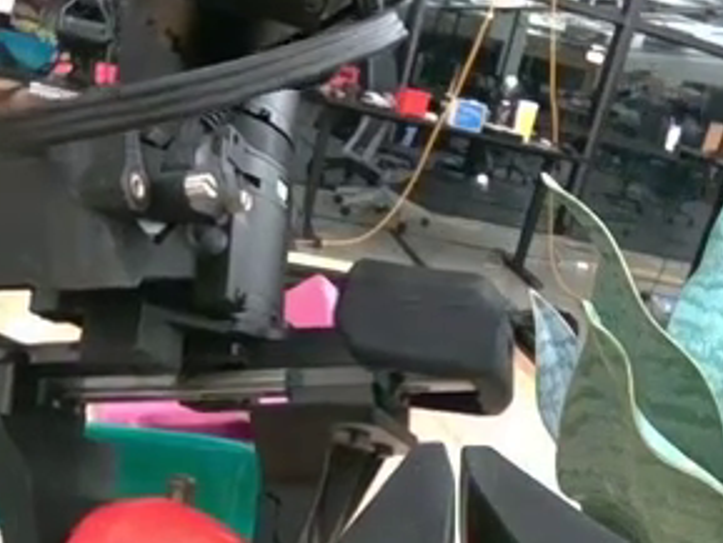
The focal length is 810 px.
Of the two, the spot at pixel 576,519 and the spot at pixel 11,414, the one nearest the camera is the spot at pixel 576,519.
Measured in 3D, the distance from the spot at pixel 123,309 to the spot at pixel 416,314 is 7.4 centimetres.
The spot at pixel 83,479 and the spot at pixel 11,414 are 2.9 centimetres apart.
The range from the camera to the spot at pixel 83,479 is 22.4 centimetres.
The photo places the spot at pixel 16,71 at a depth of 177.6 centimetres.
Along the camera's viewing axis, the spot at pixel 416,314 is 18.8 centimetres out.
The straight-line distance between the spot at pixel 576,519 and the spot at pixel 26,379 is 17.7 centimetres.
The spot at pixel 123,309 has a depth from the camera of 20.7 centimetres.
